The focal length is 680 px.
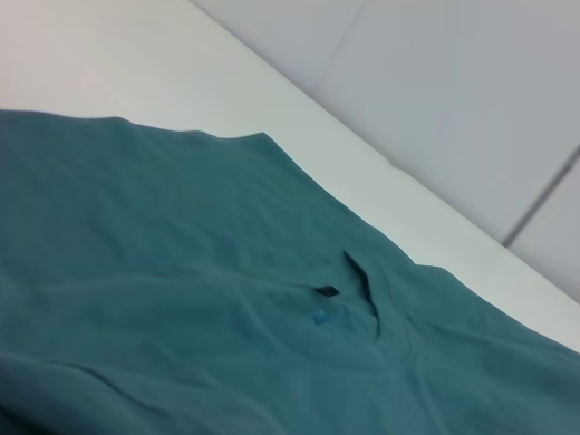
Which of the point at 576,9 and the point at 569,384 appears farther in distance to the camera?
the point at 576,9

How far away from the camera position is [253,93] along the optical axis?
889 millimetres

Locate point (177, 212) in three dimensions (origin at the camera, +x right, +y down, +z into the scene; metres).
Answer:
(-0.078, -0.003, 0.471)

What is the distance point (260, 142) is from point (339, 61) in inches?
15.84

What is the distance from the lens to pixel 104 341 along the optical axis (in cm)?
31.9

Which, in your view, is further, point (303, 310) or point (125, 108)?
point (125, 108)

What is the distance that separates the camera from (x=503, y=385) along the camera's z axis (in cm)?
49.5

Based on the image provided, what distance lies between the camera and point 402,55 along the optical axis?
989mm

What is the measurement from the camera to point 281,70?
1100mm

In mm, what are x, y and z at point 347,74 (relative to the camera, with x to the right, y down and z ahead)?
(87, -216, 1036)

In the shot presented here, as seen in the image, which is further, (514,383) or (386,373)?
(514,383)

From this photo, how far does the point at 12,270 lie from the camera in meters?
0.329

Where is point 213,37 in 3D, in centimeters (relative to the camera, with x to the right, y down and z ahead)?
(-11.6, -27.2, 104.2)

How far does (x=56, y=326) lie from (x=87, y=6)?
61.3 cm

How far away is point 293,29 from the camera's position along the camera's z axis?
1086 mm

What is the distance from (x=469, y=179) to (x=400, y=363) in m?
0.540

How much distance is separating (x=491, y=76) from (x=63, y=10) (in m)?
0.542

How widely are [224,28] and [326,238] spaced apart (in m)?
0.691

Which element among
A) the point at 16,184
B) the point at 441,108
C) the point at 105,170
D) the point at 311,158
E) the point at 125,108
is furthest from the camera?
the point at 441,108

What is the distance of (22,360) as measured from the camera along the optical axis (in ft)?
0.896

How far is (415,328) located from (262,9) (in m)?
0.751

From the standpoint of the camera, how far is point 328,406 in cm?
36.8

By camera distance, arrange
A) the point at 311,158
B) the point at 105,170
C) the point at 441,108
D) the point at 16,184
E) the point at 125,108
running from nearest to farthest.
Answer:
the point at 16,184, the point at 105,170, the point at 125,108, the point at 311,158, the point at 441,108
